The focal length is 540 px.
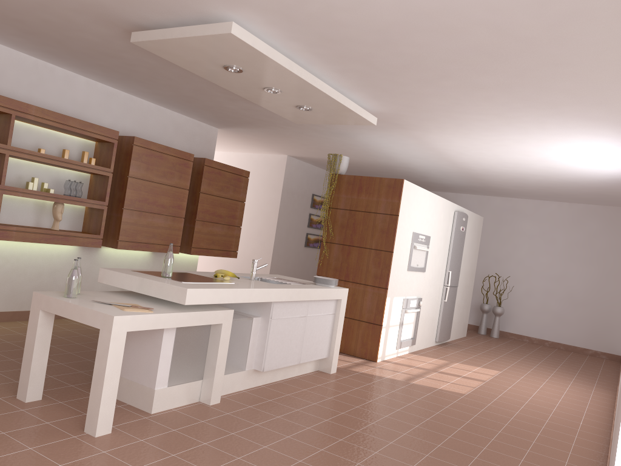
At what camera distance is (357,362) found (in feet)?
18.5

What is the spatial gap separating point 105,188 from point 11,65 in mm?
1371

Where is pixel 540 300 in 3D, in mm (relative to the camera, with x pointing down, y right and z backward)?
(1167, 3997, -9366)

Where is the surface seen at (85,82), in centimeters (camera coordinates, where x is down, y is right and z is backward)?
(-154, -230, -550)

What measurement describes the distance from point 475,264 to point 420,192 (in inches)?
123

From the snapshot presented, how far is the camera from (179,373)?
3.46 m

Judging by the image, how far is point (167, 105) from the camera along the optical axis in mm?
6287

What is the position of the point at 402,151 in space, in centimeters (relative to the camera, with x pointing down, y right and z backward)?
(-105, 119, -690)

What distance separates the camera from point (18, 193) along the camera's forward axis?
4676 mm

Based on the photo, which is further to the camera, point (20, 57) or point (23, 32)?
point (20, 57)

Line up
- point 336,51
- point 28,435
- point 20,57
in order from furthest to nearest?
point 20,57 > point 336,51 > point 28,435

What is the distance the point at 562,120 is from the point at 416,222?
2.18m

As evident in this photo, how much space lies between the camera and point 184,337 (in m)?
3.45

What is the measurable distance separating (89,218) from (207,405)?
2.84 metres

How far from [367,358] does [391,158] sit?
9.86 feet

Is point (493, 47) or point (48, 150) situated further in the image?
point (48, 150)

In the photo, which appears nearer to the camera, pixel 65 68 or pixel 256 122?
pixel 65 68

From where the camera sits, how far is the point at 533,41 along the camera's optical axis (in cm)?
305

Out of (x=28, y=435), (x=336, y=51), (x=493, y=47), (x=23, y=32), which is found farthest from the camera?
(x=23, y=32)

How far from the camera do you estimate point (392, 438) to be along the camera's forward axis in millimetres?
3494

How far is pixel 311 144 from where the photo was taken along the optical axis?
7.37m

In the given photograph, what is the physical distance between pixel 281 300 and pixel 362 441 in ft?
4.01

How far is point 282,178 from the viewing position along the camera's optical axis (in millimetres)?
8725
